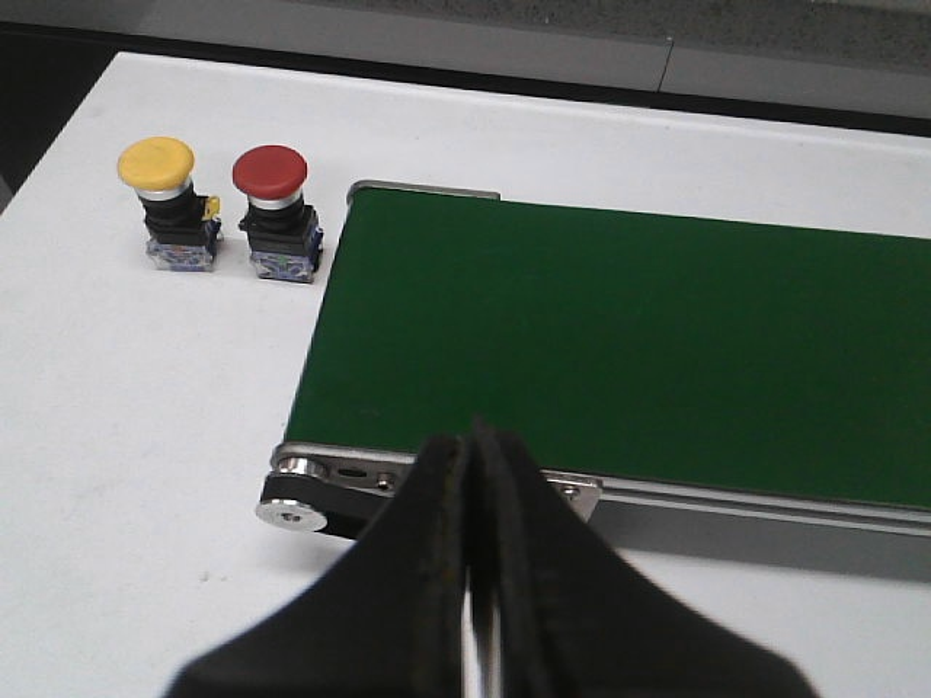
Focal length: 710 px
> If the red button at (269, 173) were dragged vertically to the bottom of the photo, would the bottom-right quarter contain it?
no
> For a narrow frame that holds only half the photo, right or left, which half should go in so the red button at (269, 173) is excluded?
right
